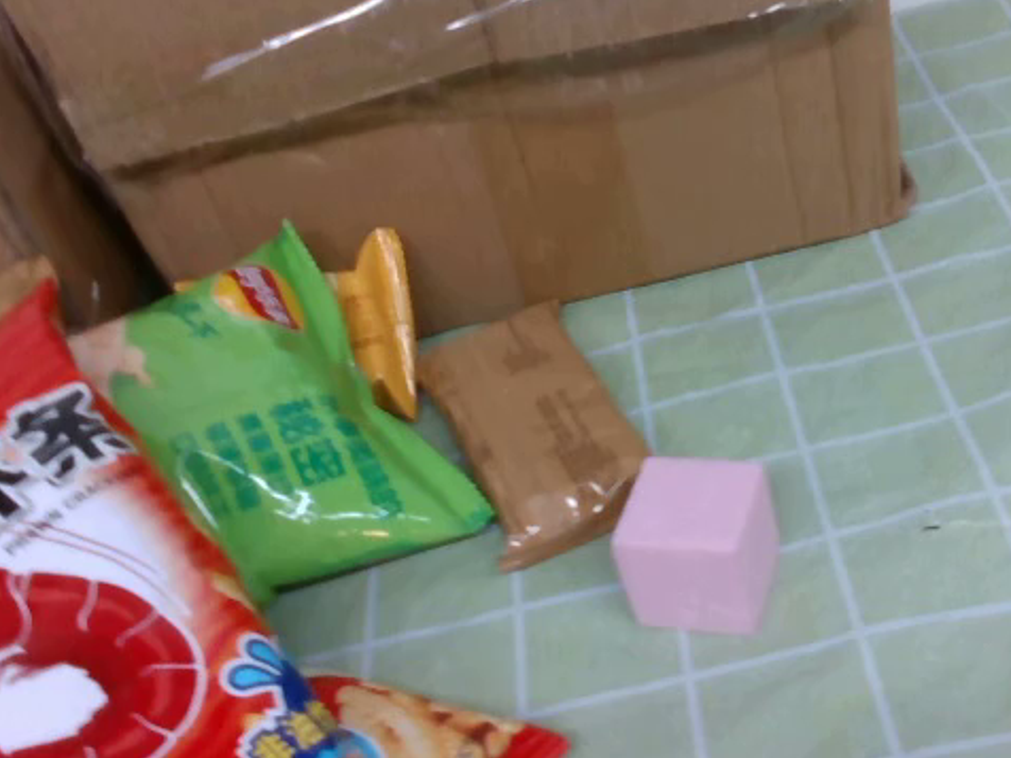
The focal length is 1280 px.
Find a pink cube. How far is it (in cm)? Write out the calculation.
Location: (695, 542)
Opposite edges: (690, 629), (700, 460)
Apparent size = √((700 − 690)² + (629 − 460)²) = 169 px
True size ≈ 5.0 cm
Depth = focal length × true size / apparent size = 1280 × 5.0 / 169 = 37.9 cm
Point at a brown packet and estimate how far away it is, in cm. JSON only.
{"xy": [532, 425], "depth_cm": 44.0}
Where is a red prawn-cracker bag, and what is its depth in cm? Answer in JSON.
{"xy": [75, 657], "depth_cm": 30.4}
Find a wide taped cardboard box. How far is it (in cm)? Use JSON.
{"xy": [502, 105], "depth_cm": 45.6}
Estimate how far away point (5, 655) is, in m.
0.301
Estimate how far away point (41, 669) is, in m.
0.301
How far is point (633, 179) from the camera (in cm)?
48.5
